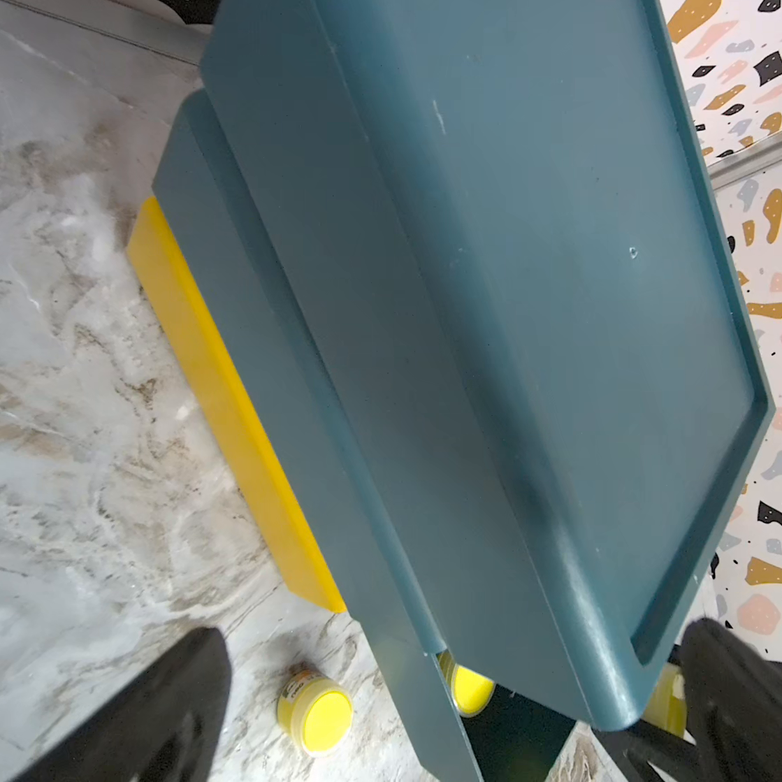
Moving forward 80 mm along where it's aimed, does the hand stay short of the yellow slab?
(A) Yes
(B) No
A
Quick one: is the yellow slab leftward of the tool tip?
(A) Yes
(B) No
A
